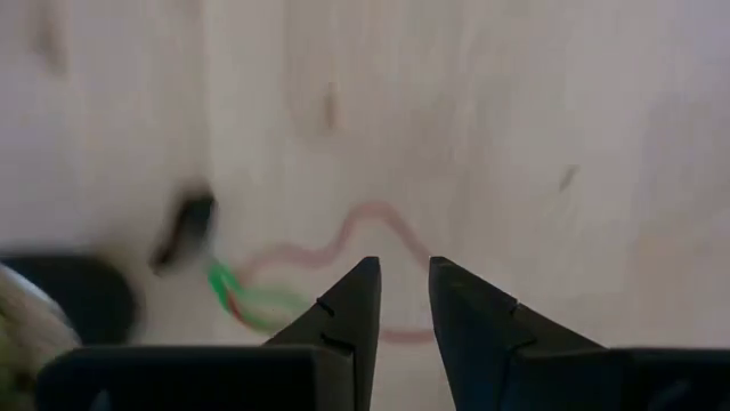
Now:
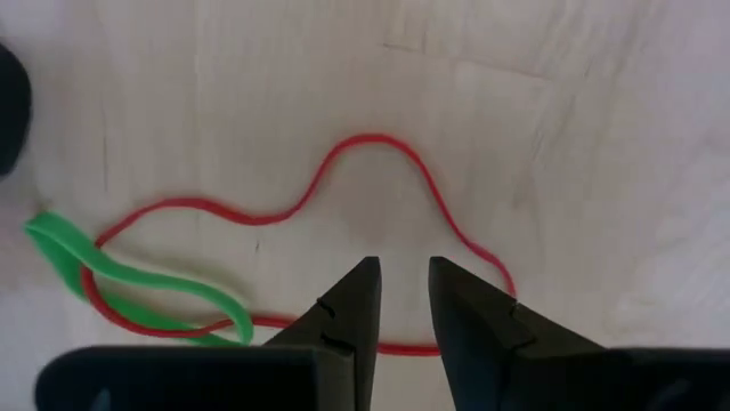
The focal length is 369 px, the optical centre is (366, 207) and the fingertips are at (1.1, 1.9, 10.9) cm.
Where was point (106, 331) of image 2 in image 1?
[236, 330]
